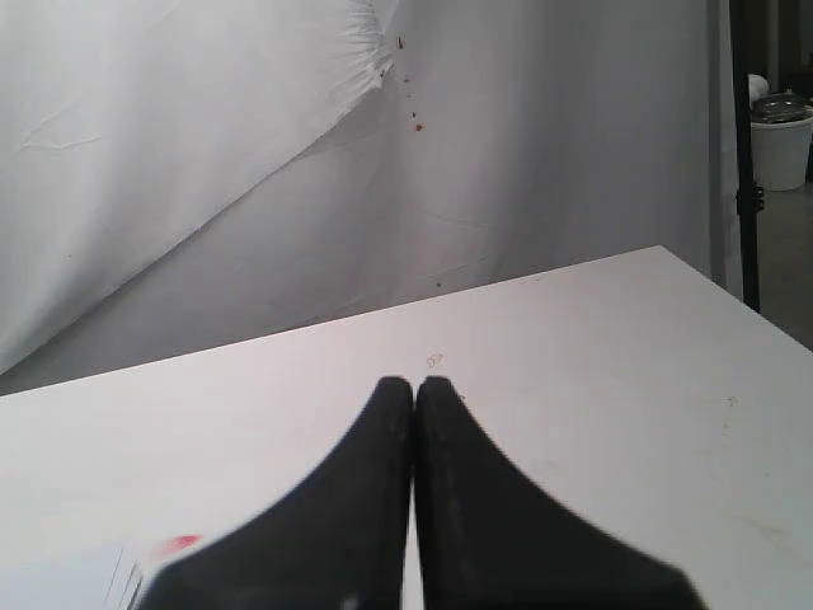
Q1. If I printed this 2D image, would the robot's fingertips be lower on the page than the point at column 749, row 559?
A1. No.

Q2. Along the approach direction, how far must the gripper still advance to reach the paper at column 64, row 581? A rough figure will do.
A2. About 21 cm, forward only.

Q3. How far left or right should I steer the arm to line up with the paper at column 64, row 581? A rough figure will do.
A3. Approximately 22 cm to the left.

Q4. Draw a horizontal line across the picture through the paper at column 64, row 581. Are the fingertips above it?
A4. Yes.

